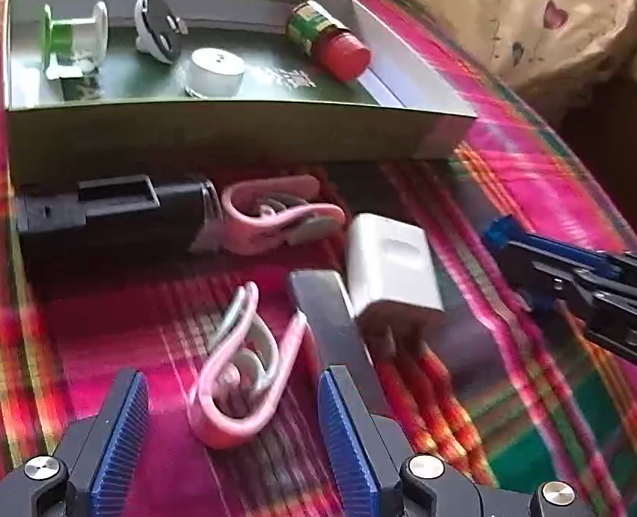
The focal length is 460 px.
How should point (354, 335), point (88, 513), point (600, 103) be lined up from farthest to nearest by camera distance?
point (600, 103) → point (354, 335) → point (88, 513)

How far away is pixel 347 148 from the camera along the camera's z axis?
0.218 m

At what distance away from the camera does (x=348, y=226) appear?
0.652 feet

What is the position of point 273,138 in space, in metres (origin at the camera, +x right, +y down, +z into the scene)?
(-0.018, -0.050, 0.187)

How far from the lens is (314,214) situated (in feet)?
0.557

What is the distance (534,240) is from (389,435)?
0.167 metres

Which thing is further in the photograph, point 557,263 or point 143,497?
point 557,263

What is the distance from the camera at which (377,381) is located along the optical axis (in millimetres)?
143

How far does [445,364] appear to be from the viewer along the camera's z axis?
173mm

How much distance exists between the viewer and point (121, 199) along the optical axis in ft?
0.435

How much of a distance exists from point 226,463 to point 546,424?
0.142 meters

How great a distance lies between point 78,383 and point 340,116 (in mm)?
150

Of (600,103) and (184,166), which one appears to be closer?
(184,166)

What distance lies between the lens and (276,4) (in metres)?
0.285

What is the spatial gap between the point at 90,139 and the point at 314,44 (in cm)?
17.7

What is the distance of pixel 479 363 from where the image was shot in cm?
18.2

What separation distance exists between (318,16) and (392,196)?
13.2cm

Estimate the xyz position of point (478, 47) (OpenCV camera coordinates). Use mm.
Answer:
(248, -306, 605)

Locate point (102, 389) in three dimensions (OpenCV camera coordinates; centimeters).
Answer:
(-6.0, 3.8, 11.5)

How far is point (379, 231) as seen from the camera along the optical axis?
17.3 centimetres

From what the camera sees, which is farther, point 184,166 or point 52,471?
point 184,166

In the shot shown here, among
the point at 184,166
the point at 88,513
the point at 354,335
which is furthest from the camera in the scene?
the point at 184,166

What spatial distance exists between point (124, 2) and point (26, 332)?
8.43 inches
